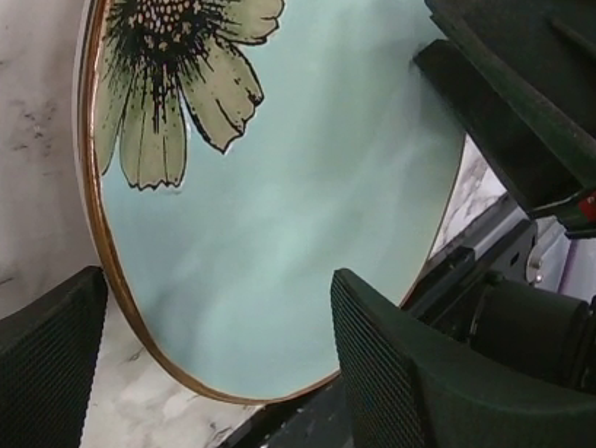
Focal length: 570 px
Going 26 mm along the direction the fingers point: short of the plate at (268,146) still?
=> Yes
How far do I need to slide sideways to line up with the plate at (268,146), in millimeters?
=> Right by 16 mm
